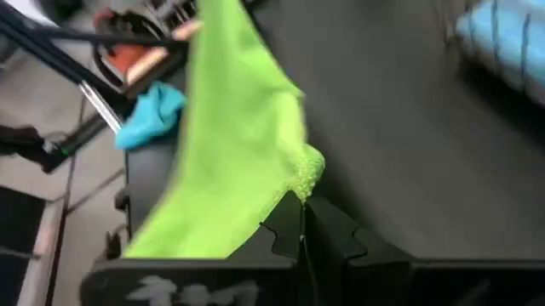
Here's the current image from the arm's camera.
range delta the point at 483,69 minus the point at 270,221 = 224 mm
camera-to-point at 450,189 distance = 259 mm
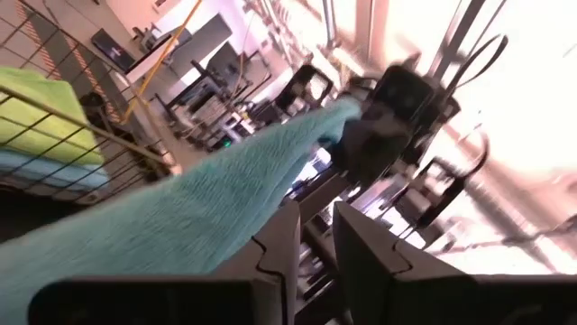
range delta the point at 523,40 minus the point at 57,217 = 2091 mm
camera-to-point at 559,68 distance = 2352 mm
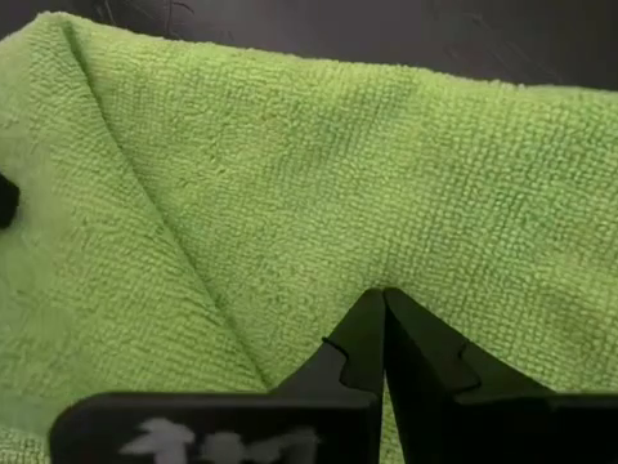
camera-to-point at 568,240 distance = 93 mm
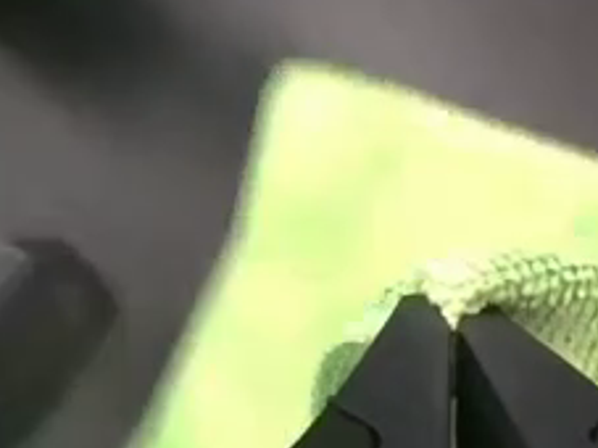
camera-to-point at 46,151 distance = 347 mm
